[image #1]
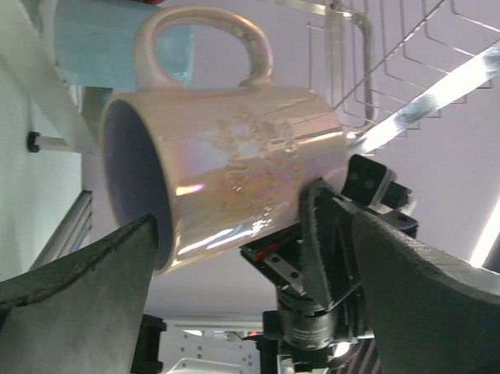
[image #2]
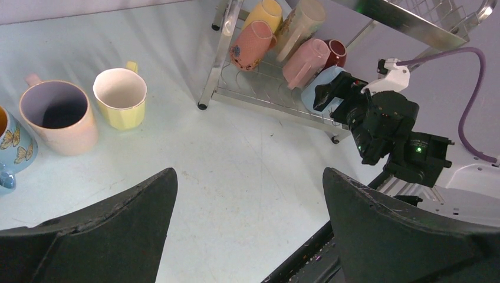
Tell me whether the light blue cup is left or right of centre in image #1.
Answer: left
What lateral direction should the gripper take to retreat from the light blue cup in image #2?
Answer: right
